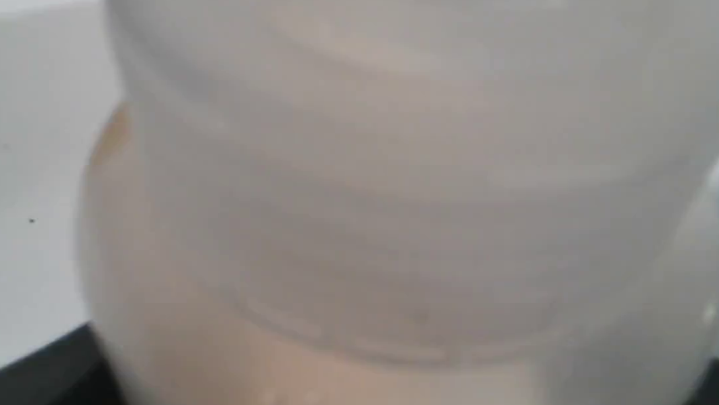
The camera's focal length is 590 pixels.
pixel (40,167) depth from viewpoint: 23.3 centimetres
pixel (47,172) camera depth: 23.6 centimetres
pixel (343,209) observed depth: 26.9 centimetres
